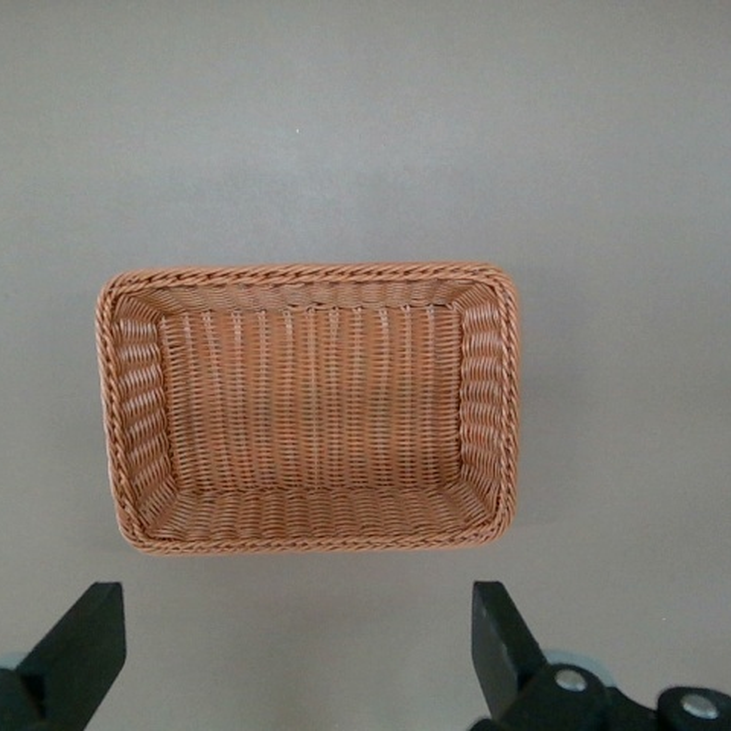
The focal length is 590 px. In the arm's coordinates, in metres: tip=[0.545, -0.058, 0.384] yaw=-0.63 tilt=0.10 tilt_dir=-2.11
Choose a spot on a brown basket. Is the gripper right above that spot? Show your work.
Brown basket: pixel (296, 407)
Spot straight below the gripper: (321, 360)
Error right in the image ≈ -0.024 m
Error up in the image ≈ -0.042 m
Image right, in the arm's axes = (cos(yaw), sin(yaw)) = (cos(-0.63), sin(-0.63)) = (0.808, -0.589)
Image up, in the arm's axes = (-sin(yaw), cos(yaw)) = (0.589, 0.808)
Move = error right · image right + error up · image up = -0.024 · (0.808, -0.589) + (-0.042) · (0.589, 0.808) = (-0.044, -0.020) m
Goal = tip + move = (0.545, -0.058) + (-0.044, -0.020) = (0.501, -0.078) m
Distance to move = √((-0.044)² + (-0.020)²) = 0.048 m
Lined up (within 0.02 m)? 0.048 ≥ 0.02, so no
